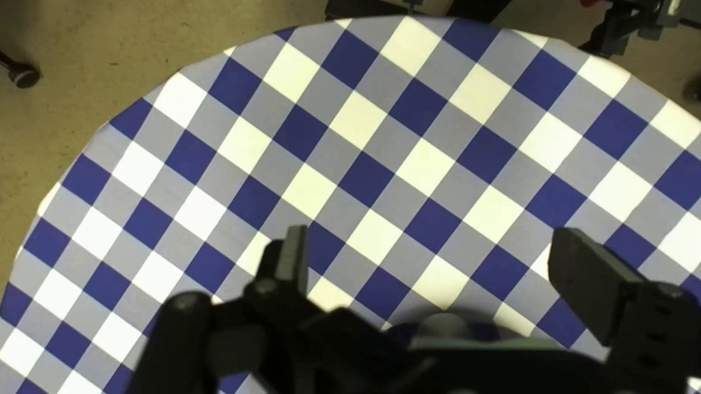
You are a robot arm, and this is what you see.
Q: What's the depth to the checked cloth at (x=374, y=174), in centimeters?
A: 44.2
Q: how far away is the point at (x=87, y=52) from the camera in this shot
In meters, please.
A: 1.261
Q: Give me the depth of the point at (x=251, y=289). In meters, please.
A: 0.114
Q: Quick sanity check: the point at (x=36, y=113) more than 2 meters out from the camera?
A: no
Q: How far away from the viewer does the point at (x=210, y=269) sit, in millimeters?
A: 472
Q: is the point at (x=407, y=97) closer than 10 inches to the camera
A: no
